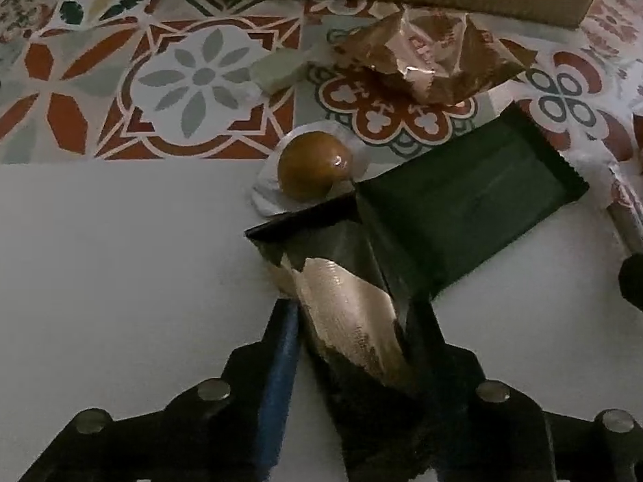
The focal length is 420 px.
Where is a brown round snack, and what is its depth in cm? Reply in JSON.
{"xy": [317, 159], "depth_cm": 14.6}
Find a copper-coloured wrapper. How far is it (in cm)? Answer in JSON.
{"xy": [439, 57], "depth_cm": 16.2}
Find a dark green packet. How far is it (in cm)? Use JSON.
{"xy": [416, 227], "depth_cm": 14.1}
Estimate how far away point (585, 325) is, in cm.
13.8
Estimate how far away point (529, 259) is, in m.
0.150
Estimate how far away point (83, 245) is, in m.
0.137
